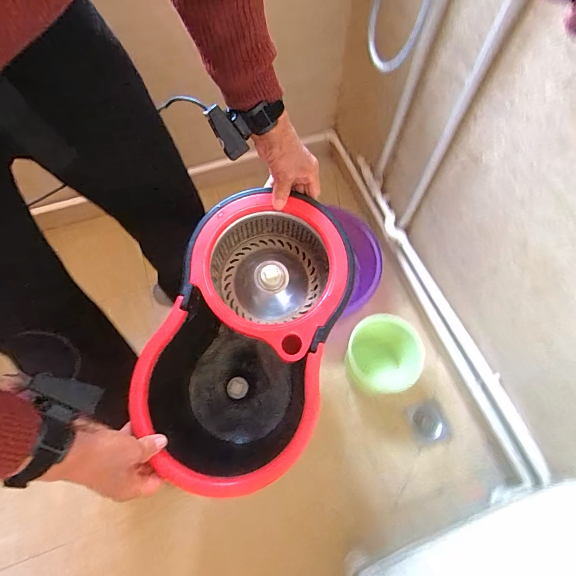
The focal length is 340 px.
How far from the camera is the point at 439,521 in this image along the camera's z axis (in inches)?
30.34

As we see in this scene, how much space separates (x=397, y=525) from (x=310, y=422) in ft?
1.637

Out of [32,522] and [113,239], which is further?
[113,239]

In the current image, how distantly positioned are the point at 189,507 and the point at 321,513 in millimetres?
315

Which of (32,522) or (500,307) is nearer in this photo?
(500,307)

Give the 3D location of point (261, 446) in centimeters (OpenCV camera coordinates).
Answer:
(-4.8, 28.7, 62.6)

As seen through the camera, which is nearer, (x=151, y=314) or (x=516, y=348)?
(x=516, y=348)

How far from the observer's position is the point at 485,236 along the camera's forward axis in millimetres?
694

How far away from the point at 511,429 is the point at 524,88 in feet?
2.141

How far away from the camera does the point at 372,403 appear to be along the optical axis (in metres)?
0.947

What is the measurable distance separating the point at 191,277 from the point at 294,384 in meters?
0.287

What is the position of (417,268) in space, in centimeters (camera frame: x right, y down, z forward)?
(34.7, -5.2, 92.7)

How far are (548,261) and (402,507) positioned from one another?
0.615 metres

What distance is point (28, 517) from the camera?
31.68 inches

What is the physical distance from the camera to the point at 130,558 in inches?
30.40

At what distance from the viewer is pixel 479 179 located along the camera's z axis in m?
0.658

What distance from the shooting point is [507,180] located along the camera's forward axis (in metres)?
0.594

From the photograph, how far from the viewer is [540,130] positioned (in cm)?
50.4

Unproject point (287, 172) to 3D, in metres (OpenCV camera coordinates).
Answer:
(-0.001, -0.169, 0.505)

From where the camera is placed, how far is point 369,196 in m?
1.069

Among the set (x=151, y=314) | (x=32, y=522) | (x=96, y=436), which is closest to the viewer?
(x=96, y=436)

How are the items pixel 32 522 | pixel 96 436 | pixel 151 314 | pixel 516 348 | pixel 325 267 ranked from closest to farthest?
pixel 96 436 < pixel 325 267 < pixel 516 348 < pixel 32 522 < pixel 151 314

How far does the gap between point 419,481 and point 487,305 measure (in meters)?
0.459
